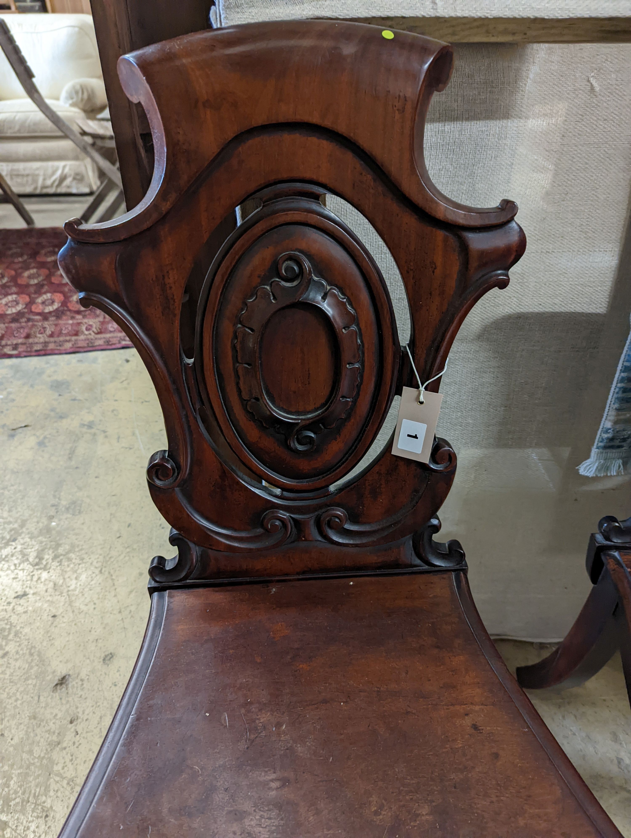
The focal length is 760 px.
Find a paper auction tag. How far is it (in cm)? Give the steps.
Pixel: (416, 425)
Edge pixels: (411, 459), (424, 390)
Apparent size = sqrt((424 - 411)^2 + (459 - 390)^2) = 70 px
Real size ≈ 6.4 cm
Depth = focal length * real size / apparent size = 760 * 6.4 / 70 = 69.5 cm
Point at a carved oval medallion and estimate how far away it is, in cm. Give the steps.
Pixel: (297, 348)
Edge pixels: (292, 202), (299, 488)
Apparent size = sqrt((299 - 292)^2 + (488 - 202)^2) = 286 px
Real size ≈ 25.0 cm
Depth = focal length * real size / apparent size = 760 * 25.0 / 286 = 66.4 cm
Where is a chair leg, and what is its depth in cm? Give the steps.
Pixel: (580, 643)
Edge pixels: (540, 689), (617, 591)
Apparent size = sqrt((617 - 540)^2 + (689 - 591)^2) = 125 px
Real size ≈ 13.8 cm
Depth = focal length * real size / apparent size = 760 * 13.8 / 125 = 83.9 cm
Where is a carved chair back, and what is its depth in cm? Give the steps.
Pixel: (290, 293)
Edge pixels: (286, 25), (294, 574)
Apparent size = sqrt((294 - 286)^2 + (574 - 25)^2) = 549 px
Real size ≈ 46.3 cm
Depth = focal length * real size / apparent size = 760 * 46.3 / 549 = 64.1 cm
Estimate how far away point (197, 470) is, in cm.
70.1
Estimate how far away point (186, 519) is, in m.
0.712
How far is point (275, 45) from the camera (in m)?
0.578
